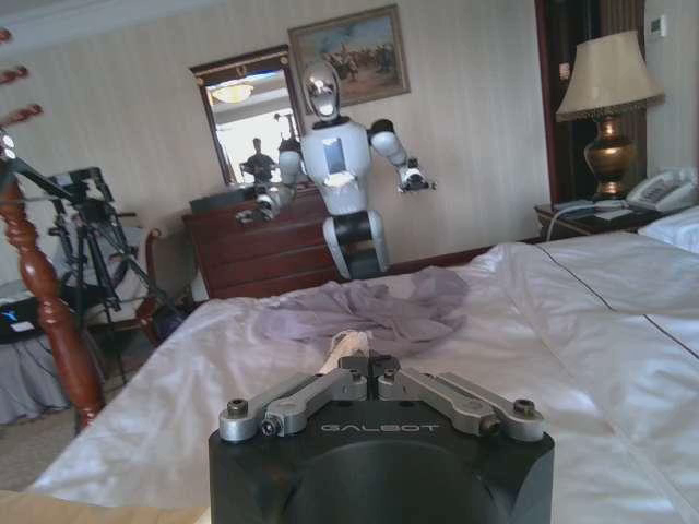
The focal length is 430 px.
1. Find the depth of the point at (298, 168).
Approx. 1.89 m
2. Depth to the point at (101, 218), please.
Approx. 2.01 m
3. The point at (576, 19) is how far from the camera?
Approx. 2.87 m
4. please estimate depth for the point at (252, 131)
Approx. 3.26 m
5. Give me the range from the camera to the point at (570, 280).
Approx. 1.08 m
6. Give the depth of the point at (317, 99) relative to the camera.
Approx. 1.68 m
